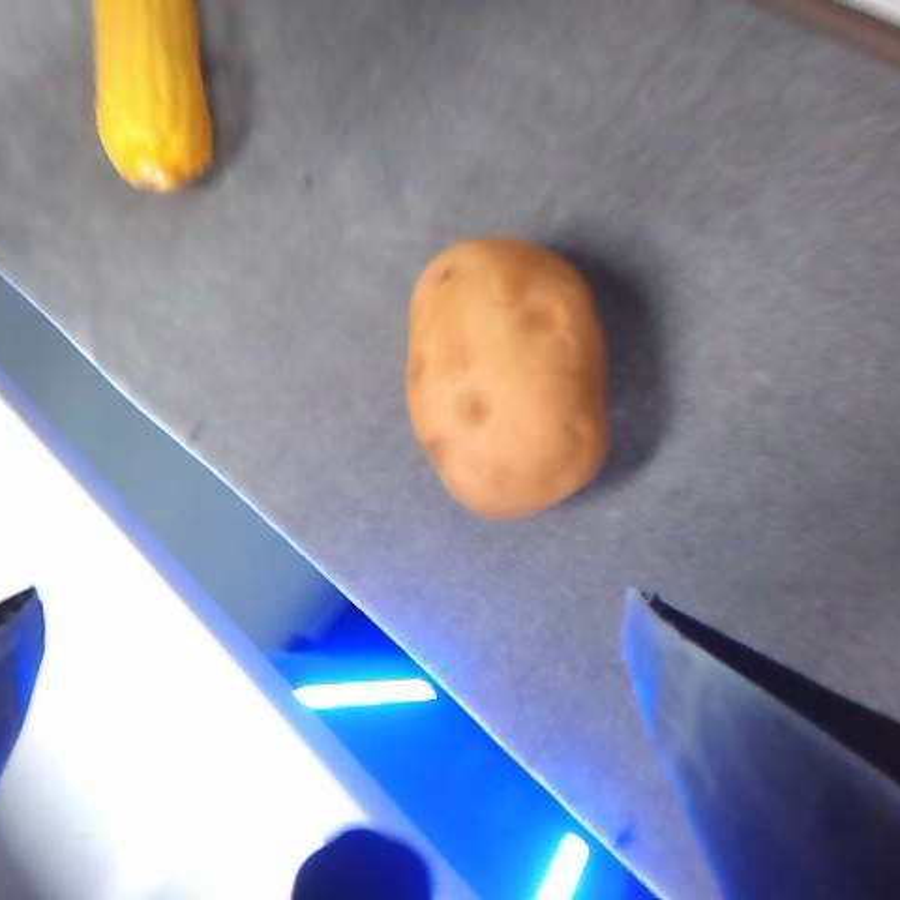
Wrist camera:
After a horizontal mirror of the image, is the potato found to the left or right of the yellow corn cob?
Left.

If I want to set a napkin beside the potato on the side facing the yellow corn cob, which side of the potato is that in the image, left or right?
Left.

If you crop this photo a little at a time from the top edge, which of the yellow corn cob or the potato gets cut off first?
The yellow corn cob.

